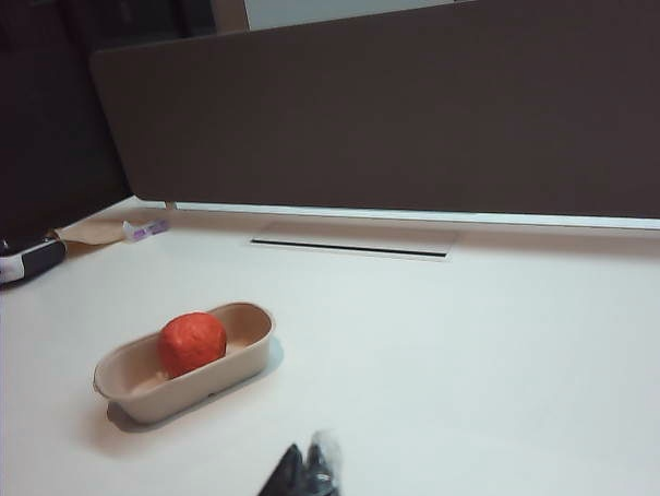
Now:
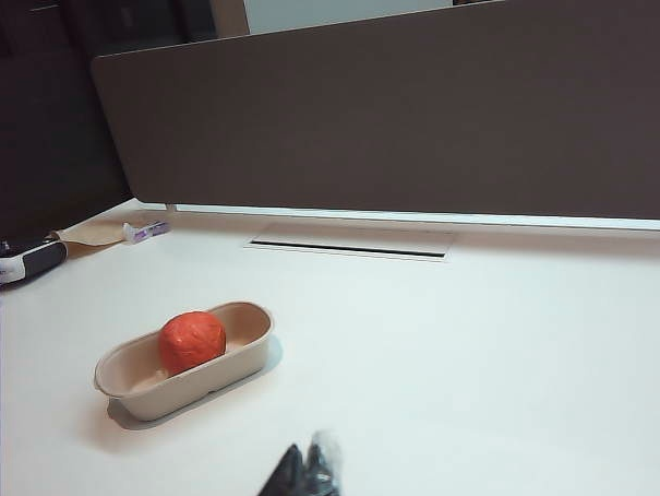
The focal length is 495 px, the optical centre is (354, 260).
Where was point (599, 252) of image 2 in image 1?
[602, 252]
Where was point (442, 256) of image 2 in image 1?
[444, 255]
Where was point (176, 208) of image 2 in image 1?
[176, 206]
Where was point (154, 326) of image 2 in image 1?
[154, 327]
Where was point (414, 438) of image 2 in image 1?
[416, 442]
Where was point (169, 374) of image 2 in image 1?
[169, 376]
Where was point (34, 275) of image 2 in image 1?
[33, 275]
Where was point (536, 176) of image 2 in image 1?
[539, 175]
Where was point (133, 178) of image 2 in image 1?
[132, 176]
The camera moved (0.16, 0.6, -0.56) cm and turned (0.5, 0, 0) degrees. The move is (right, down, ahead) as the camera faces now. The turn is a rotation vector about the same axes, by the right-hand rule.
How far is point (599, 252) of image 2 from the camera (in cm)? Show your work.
In image 1: (602, 252)
Lens distortion: small
With the camera's turn undone = (602, 252) rotated by (-0.5, 0, 0) degrees = (602, 256)
Shift in y = 256 - 252 = 4 px, too small to triangulate
Estimated depth ≈ 73.3 cm
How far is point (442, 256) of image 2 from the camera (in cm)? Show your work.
In image 1: (444, 255)
Lens distortion: small
With the camera's turn undone = (444, 255) rotated by (-0.5, 0, 0) degrees = (444, 259)
Shift in y = 259 - 256 = 3 px, too small to triangulate
Estimated depth ≈ 78.6 cm
